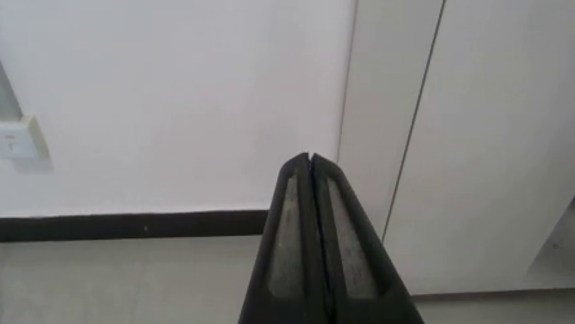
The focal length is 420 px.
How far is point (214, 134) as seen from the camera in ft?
2.243

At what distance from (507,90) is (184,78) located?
1.400ft

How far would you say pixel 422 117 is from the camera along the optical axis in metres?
0.412

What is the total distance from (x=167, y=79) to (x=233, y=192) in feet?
0.765

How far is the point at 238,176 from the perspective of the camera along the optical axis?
737mm

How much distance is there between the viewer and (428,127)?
1.380 feet

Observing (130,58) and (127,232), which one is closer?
(130,58)

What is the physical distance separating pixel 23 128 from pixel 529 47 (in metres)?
0.658

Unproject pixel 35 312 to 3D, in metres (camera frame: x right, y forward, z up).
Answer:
(-0.429, 0.680, -0.256)

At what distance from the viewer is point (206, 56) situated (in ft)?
2.008

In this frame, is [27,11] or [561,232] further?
[561,232]

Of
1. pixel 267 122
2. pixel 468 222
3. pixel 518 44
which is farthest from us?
pixel 267 122

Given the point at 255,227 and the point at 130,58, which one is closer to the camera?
the point at 130,58

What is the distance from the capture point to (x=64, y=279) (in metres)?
0.724

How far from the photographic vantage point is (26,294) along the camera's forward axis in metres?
0.701

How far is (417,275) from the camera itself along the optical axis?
1.881 feet

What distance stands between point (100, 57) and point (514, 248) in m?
0.633

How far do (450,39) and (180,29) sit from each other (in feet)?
1.216

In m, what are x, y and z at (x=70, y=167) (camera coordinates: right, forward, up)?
(-0.363, 0.688, -0.010)

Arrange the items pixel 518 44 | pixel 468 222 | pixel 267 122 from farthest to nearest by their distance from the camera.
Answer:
pixel 267 122, pixel 468 222, pixel 518 44

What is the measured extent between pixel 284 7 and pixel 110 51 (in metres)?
0.251

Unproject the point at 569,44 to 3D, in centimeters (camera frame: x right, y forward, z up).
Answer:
(25.4, 38.8, 10.6)

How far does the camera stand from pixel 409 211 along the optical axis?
0.490m
